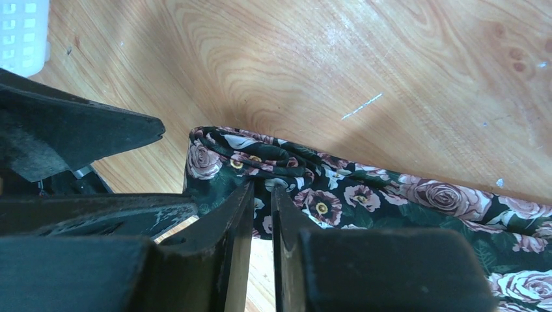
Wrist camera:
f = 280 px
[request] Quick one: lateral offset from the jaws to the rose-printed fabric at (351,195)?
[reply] The left-right offset of the rose-printed fabric at (351,195) with respect to the end effector is 4.7 centimeters to the right.
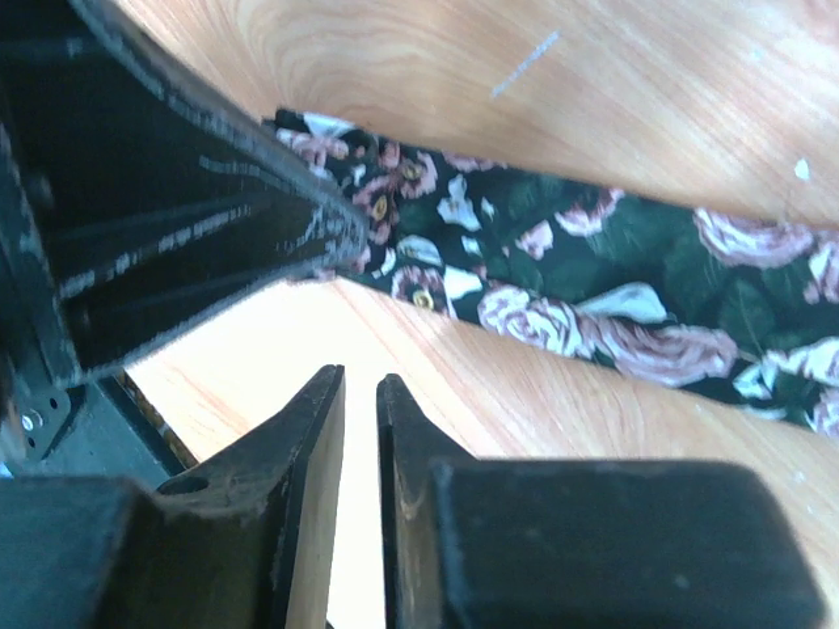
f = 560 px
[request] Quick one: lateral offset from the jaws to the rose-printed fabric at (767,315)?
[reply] The left-right offset of the rose-printed fabric at (767,315) with respect to the end effector is 9.4 centimeters to the right.
